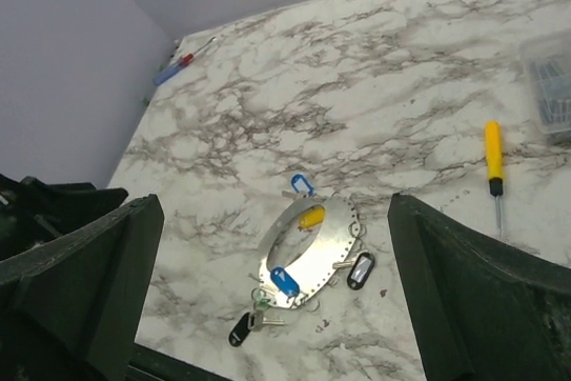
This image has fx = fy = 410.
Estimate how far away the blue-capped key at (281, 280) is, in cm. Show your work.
Physical span ~ 4.6 cm
Opposite edges: (272, 270), (296, 295)
Span in the image = sqrt((296 - 272)**2 + (295 - 270)**2) = 35 px
Depth = focal length * physical span / span in the image = 410 * 4.6 / 35 = 53.9 cm
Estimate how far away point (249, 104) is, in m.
0.791
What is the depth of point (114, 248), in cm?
11.1
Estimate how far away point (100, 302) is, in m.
0.104
